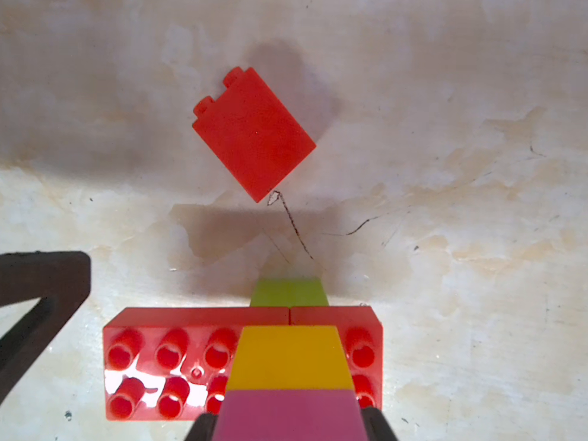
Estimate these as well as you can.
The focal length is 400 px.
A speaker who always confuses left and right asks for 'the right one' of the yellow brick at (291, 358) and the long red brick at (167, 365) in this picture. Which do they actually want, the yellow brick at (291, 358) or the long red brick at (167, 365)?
The long red brick.
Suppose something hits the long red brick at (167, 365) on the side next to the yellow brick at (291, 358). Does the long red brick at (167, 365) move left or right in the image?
Left.
